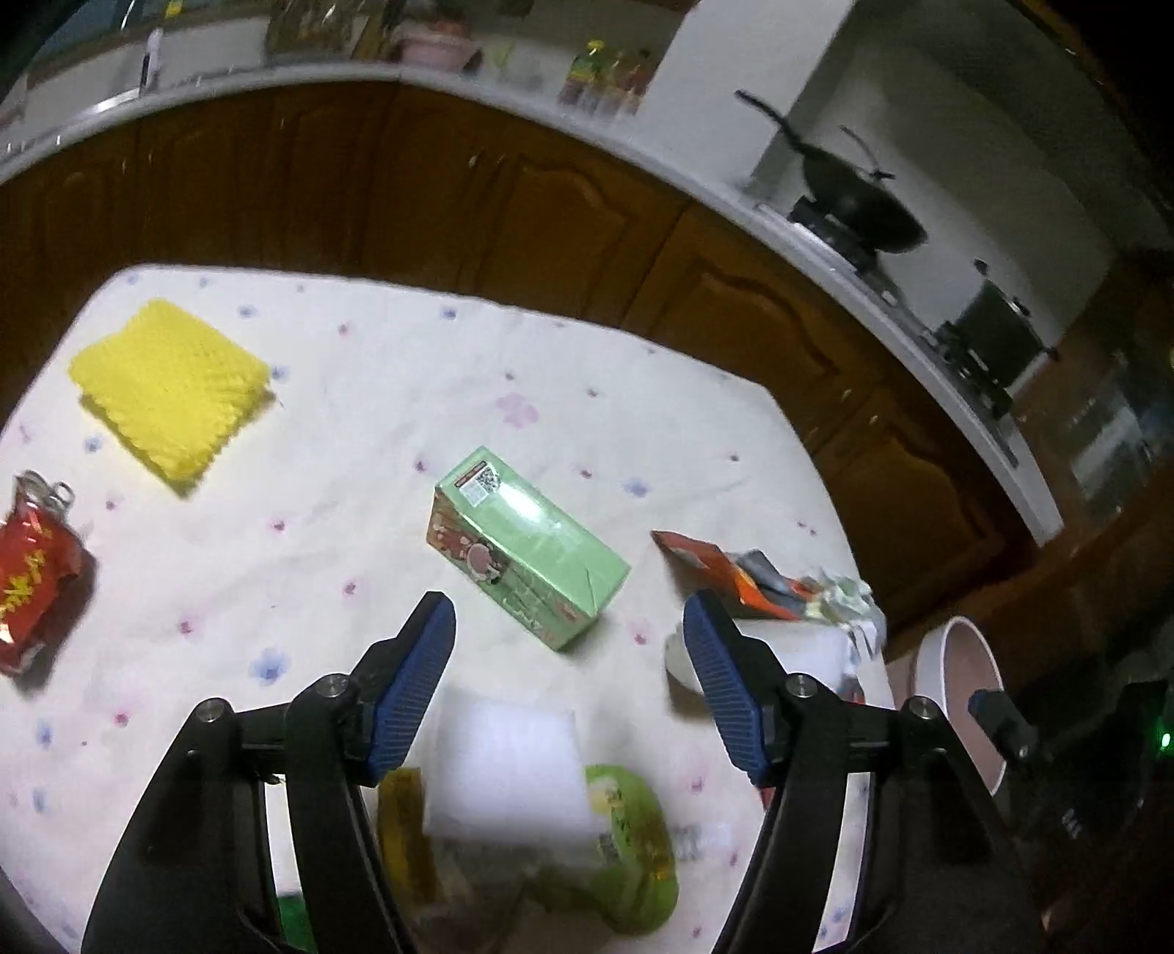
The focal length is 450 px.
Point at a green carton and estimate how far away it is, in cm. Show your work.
Location: (523, 547)
Endpoints: (439, 482), (599, 615)
Span in pixels = sqrt((599 - 439)^2 + (615 - 482)^2) = 208 px
Real span: about 8.6 cm
Distance from the camera = focal length * real span / span in pixels = 450 * 8.6 / 208 = 18.6 cm
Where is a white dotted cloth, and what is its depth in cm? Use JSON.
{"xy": [380, 382], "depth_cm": 26.1}
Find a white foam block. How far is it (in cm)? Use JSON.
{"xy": [501, 770], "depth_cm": 14.1}
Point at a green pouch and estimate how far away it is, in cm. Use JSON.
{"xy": [630, 828], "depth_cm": 14.8}
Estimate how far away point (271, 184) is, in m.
0.79
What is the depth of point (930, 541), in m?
0.68
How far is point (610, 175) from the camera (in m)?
0.72
